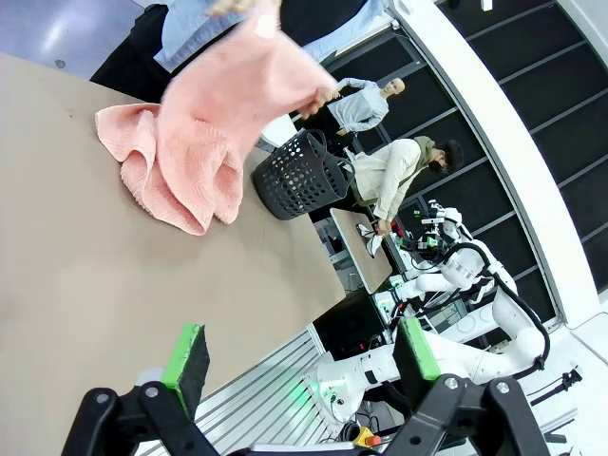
[request] Range to the spot at pixel column 576, row 77? [m] Answer in a sentence.
[reply] The distance between the camera and the spot at pixel column 576, row 77 comes out to 3.51 metres.
[request] Which sits closer to the camera, the spot at pixel column 104, row 194 or the spot at pixel column 471, row 124, in this frame? Answer in a sentence.
[reply] The spot at pixel column 104, row 194 and the spot at pixel column 471, row 124 differ in depth, and the closer of them is the spot at pixel column 104, row 194.
[request] Is the gap between the camera and the spot at pixel column 104, row 249 smaller than 0.66 metres? Answer yes or no.
[reply] yes
[request] Give me the depth of the spot at pixel column 483, row 165. [m] Answer in a sentence.
[reply] The camera is separated from the spot at pixel column 483, row 165 by 4.41 metres.
[request] Please tell me the depth of the spot at pixel column 566, row 49 as seen from the camera. [m] Answer in a sentence.
[reply] The estimated depth of the spot at pixel column 566, row 49 from the camera is 3.50 metres.
[request] Let me know the depth of the spot at pixel column 402, row 93. [m] Answer in a sentence.
[reply] Seen from the camera, the spot at pixel column 402, row 93 lies at a depth of 4.81 metres.
[request] Roughly how far is the spot at pixel column 104, row 249 from the spot at pixel column 402, row 93 in the actual scene? [m] Answer in a sentence.
[reply] From the spot at pixel column 104, row 249 to the spot at pixel column 402, row 93 it is 5.20 metres.
